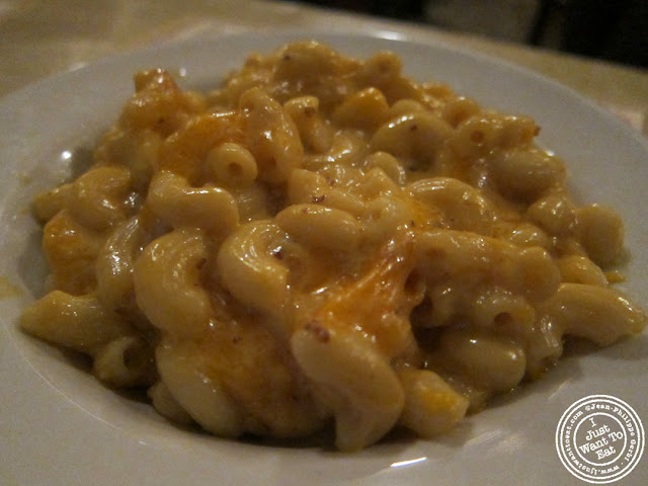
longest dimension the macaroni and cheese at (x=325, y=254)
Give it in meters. 0.155 meters
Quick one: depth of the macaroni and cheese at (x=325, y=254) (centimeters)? 24.8 centimeters
